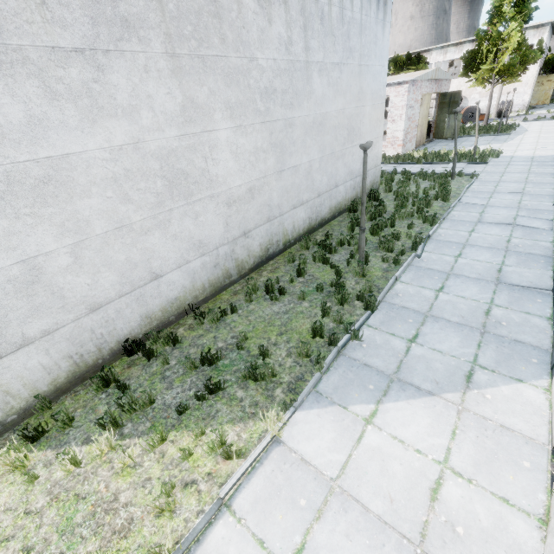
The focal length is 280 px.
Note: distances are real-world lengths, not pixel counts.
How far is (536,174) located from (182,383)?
18402 mm

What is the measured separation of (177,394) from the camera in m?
4.98

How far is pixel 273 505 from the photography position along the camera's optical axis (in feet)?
11.2

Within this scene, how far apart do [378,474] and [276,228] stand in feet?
22.5

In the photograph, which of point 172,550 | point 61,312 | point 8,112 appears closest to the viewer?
point 172,550

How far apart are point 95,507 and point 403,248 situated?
9.08m

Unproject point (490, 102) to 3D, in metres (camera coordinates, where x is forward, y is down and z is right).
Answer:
(29.17, -18.37, 22.47)

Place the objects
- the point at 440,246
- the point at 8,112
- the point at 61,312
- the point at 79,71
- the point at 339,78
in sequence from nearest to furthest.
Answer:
the point at 8,112 → the point at 79,71 → the point at 61,312 → the point at 440,246 → the point at 339,78

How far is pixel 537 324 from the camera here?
5.40m

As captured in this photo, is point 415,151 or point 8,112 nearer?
point 8,112

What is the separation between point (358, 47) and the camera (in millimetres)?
9938

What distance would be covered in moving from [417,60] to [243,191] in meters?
37.4

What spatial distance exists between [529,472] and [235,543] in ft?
11.9

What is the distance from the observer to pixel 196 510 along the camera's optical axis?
345cm

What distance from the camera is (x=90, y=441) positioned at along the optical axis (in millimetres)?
4410

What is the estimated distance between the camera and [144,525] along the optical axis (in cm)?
338

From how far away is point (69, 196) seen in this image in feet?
15.0

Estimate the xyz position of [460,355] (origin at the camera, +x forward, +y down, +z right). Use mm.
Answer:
(4984, 1410, 3294)

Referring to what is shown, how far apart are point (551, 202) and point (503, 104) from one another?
37226mm

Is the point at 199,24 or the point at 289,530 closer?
the point at 289,530

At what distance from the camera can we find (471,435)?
3814mm

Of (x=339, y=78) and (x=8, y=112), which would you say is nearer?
(x=8, y=112)

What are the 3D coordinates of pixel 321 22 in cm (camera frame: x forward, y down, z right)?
(816, -748, 131)
